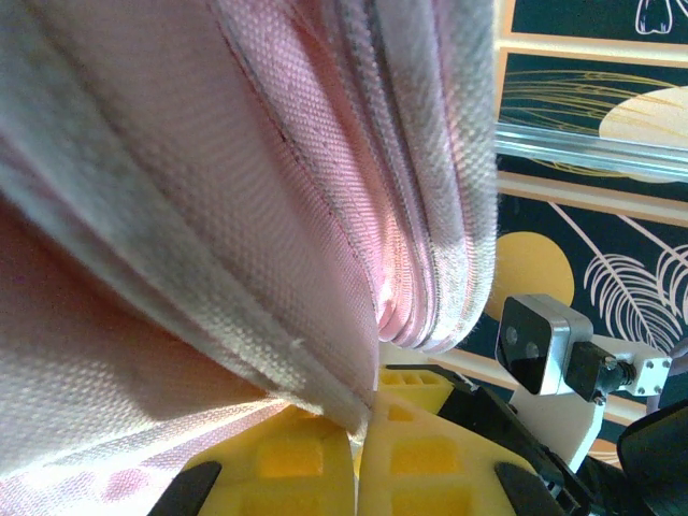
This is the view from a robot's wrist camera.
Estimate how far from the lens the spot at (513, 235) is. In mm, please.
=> 798 millimeters.
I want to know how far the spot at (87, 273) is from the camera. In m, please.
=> Its depth is about 0.058 meters.
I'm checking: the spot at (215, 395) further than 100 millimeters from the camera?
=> no
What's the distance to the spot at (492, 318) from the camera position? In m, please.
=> It's roughly 0.785 meters from the lens.
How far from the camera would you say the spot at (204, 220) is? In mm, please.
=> Its depth is about 59 millimeters.
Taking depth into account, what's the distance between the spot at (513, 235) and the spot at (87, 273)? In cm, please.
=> Approximately 82.3 centimeters.
